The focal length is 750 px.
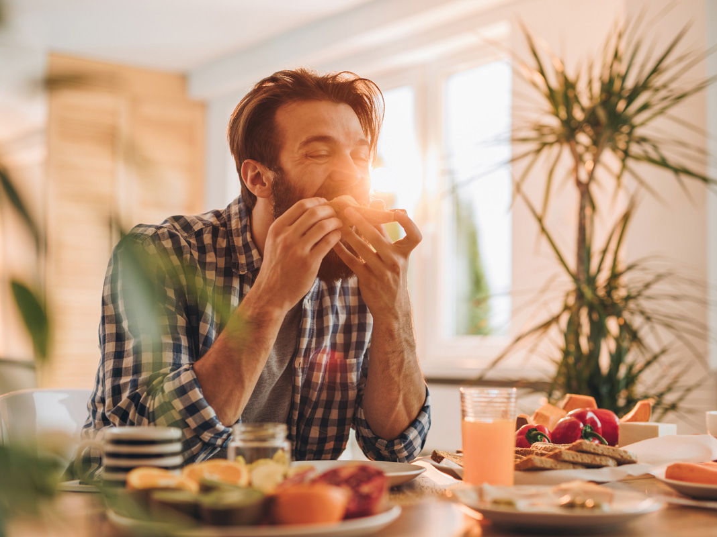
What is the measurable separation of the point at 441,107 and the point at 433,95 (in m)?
0.10

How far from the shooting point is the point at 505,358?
357cm

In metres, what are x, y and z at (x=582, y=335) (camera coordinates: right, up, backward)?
(0.71, -0.21, -2.38)

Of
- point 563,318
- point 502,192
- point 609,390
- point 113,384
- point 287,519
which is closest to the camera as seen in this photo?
point 287,519

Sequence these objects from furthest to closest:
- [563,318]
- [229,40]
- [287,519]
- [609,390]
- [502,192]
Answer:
[229,40], [502,192], [563,318], [609,390], [287,519]

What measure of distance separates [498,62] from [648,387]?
1950 mm

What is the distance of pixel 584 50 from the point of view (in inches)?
128

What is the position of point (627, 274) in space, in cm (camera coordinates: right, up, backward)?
(99, -2, -276)

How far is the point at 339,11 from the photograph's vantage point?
4203 mm

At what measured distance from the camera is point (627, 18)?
2719mm

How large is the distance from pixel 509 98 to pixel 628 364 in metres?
1.85

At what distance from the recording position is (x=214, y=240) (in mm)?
1579

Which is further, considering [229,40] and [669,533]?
[229,40]

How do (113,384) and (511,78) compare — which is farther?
(511,78)

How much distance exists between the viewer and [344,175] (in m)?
1.62

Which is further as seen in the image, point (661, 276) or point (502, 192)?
point (502, 192)

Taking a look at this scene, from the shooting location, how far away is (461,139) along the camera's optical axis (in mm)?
3976

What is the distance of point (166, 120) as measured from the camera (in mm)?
5346

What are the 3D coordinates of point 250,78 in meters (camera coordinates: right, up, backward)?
(-0.70, 1.23, -4.85)

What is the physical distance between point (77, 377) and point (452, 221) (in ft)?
8.57

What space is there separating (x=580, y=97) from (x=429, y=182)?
1.44 metres

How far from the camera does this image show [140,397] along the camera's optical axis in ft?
3.85

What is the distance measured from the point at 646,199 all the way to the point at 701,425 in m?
0.83
